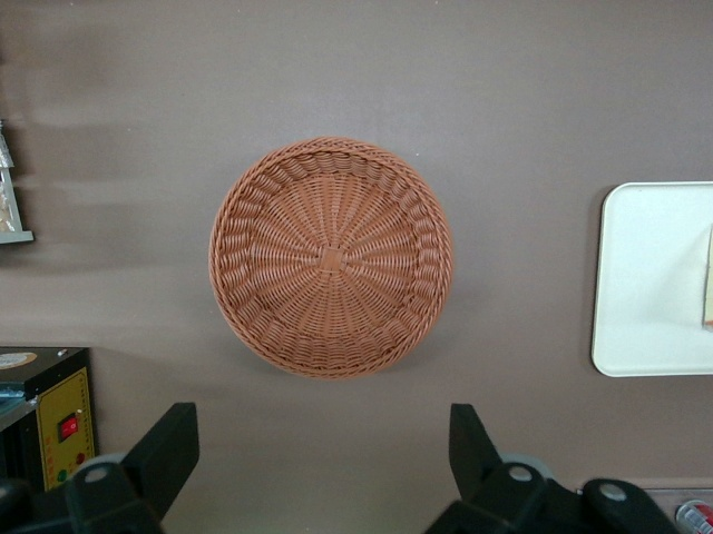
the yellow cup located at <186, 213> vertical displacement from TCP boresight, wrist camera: yellow cup not visible
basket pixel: <331, 257>
